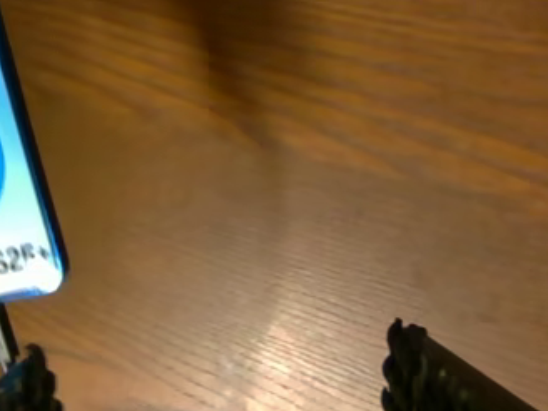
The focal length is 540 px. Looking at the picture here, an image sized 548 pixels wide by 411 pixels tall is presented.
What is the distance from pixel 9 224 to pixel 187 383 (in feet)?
0.72

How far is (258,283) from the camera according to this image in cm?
34.8

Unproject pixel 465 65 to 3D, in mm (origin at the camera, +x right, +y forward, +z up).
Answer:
(102, 308, 76)

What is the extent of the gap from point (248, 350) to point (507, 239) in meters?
0.17

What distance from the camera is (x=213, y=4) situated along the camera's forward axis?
1.137ft

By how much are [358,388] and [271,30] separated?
0.732 ft

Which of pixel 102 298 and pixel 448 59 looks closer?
pixel 448 59

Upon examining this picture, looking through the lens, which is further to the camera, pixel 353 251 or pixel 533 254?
pixel 353 251

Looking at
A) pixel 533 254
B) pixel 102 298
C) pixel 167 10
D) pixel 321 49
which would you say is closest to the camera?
pixel 533 254

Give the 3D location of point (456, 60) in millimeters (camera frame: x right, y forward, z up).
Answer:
(98, 309, 79)

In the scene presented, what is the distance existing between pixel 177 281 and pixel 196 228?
39 mm

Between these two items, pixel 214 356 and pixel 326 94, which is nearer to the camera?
pixel 326 94

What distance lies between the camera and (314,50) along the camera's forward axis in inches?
12.98

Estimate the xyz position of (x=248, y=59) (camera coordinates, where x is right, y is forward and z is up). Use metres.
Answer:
(-0.017, 0.342, 0.092)

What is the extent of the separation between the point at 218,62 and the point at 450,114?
0.470ft

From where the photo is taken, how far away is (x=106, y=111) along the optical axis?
0.37 metres

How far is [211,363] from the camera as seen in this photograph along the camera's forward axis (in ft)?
1.18

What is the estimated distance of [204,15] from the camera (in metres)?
0.35

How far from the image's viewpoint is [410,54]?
315 mm

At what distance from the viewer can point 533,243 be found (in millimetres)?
303

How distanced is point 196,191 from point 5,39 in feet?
0.63

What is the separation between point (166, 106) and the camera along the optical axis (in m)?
0.36

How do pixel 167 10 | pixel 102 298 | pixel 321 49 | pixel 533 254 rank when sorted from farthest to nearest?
pixel 102 298
pixel 167 10
pixel 321 49
pixel 533 254
